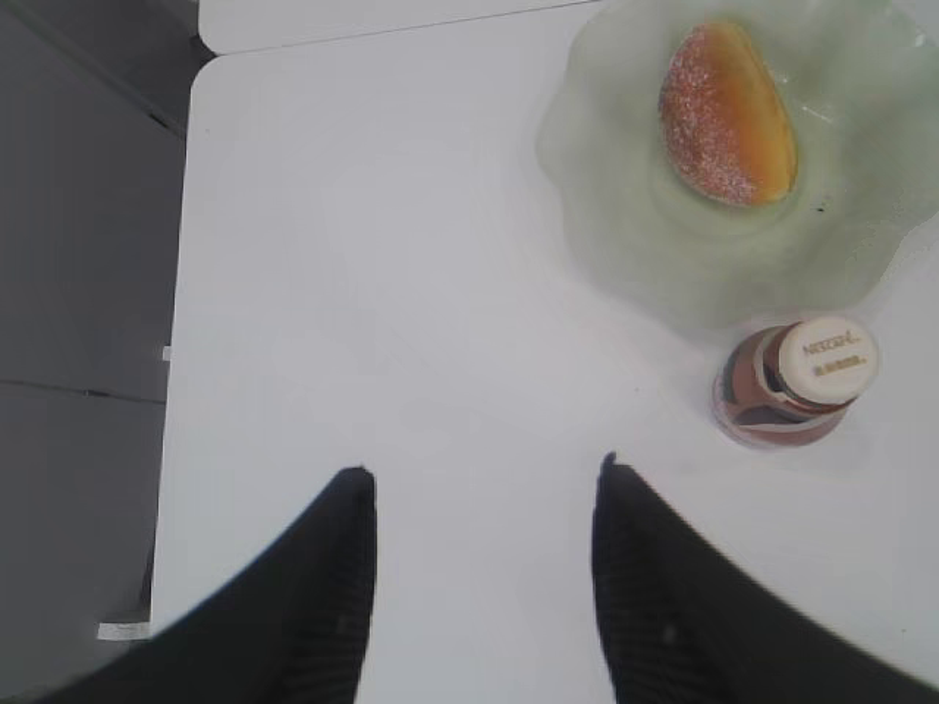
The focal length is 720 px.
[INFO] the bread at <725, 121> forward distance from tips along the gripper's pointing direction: 12.1 in
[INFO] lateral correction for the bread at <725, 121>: right
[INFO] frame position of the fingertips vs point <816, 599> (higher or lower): higher
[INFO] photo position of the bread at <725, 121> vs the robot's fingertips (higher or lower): higher
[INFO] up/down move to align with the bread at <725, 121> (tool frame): up 1.4 in
